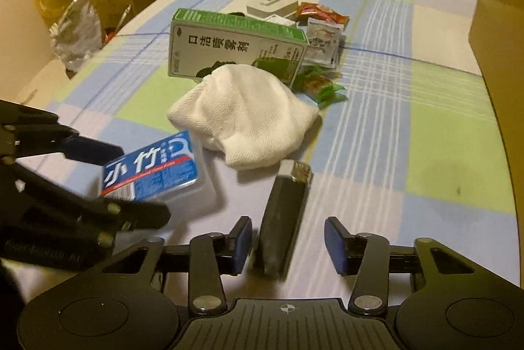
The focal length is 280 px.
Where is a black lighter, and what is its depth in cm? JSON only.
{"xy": [284, 208], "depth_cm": 17.2}
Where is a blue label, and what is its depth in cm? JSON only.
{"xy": [162, 165], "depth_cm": 17.0}
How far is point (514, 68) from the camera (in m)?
0.172
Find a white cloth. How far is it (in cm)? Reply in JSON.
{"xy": [242, 112], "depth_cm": 18.5}
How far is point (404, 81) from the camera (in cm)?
25.1
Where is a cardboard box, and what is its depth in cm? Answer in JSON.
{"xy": [205, 39], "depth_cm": 19.9}
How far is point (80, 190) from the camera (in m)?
0.205
